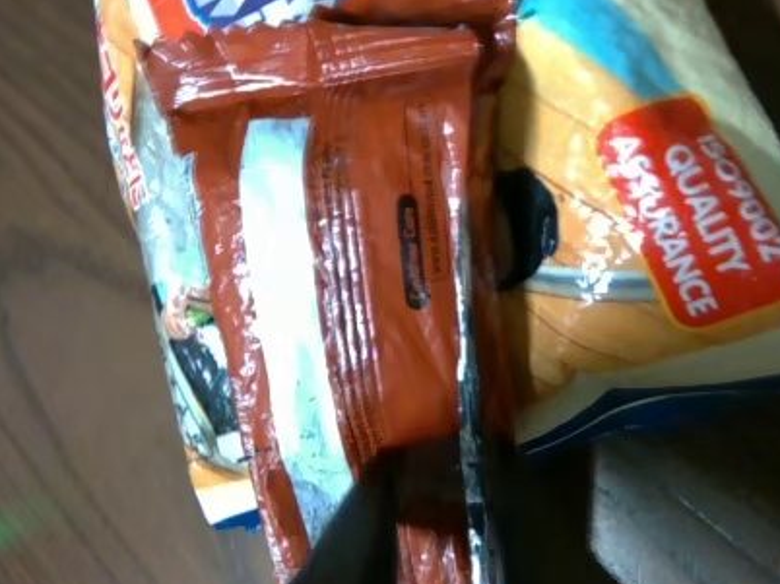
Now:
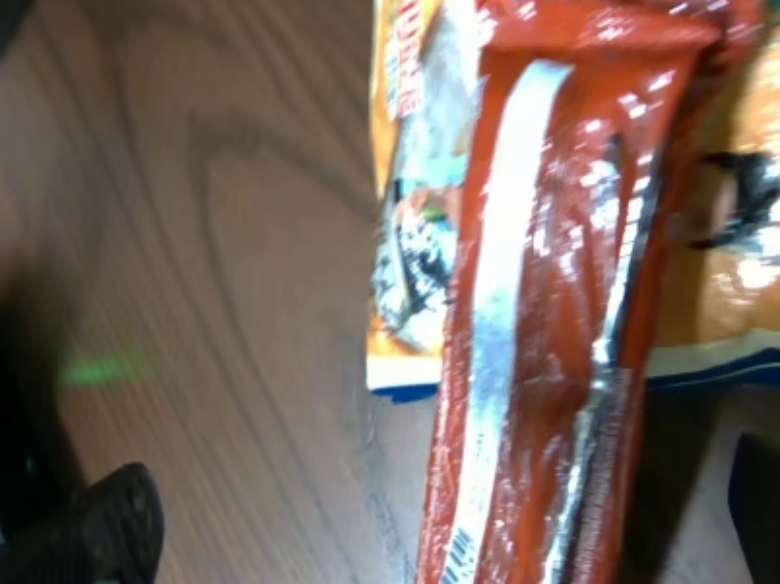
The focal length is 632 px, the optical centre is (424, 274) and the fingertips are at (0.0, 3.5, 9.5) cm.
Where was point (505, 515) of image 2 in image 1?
out of view
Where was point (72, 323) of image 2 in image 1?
out of view
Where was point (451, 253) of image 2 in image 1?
[220, 361]
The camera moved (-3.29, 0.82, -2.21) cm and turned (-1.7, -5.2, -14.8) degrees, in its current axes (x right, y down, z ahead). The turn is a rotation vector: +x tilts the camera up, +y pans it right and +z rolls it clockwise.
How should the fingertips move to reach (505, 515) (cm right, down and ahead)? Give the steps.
Match in image 1: out of view, so can't triangulate
Depth ≈ 11.4 cm
Right of the camera = (x - centre x) × depth / focal length = (505 - 424) × 11.4 / 632 = 1.5 cm
Down from the camera = (y - centre y) × depth / focal length = (515 - 274) × 11.4 / 632 = 4.3 cm
From the fingertips = (right, down, depth) - fingertips = (1.5, 4.3, 11.4) - (0.0, 3.5, 9.5) = (1.5, 0.8, 1.9) cm
If I closed now, would that point be between the fingertips? maybe
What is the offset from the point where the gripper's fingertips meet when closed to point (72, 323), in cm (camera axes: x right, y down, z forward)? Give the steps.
Match in image 1: out of view, so can't triangulate
Depth ≈ 27.9 cm
Right of the camera ≈ -15.7 cm
Down from the camera ≈ 2.2 cm
From the fingertips = (right, down, depth) - fingertips = (-15.7, 2.2, 27.9) - (0.0, 3.5, 9.5) = (-15.7, -1.3, 18.4) cm
If I closed now, would that point be between the fingertips? no
